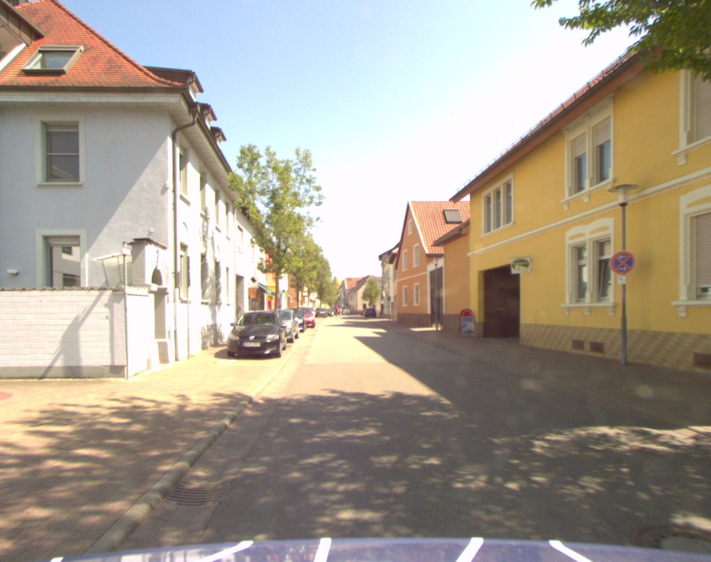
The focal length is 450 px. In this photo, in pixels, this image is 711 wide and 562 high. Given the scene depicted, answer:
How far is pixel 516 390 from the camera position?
345 inches

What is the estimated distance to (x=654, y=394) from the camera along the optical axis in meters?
8.10

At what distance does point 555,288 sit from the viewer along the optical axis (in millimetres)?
15490

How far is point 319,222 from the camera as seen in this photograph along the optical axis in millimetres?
19029

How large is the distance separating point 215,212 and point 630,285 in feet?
50.1

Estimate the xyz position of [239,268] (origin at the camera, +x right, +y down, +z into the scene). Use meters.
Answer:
(-6.34, -0.61, 23.90)

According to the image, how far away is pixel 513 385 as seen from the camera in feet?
30.5

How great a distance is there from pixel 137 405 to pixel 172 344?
4.94 metres

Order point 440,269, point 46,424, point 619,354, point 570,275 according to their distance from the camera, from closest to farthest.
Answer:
point 46,424 < point 619,354 < point 570,275 < point 440,269

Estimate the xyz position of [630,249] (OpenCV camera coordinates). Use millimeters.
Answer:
(6954, -769, 12032)

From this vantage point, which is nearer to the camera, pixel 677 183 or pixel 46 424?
pixel 46 424

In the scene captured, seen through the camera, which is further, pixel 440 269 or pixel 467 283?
pixel 440 269

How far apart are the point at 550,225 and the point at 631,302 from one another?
4.52 meters

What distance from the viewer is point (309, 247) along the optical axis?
3007 cm

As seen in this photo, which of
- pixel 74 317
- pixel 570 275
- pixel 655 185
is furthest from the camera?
pixel 570 275

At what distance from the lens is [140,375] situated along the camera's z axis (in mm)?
10015

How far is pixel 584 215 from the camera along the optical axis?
13.8 m

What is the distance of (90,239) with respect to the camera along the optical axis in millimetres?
11824

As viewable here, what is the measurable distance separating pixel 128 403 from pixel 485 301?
18.2 meters

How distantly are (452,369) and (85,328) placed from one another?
847cm

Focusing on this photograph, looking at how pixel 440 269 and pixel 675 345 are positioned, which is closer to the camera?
pixel 675 345

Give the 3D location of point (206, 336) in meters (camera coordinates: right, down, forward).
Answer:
(-5.57, 2.07, 16.10)

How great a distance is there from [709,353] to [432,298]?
902 inches
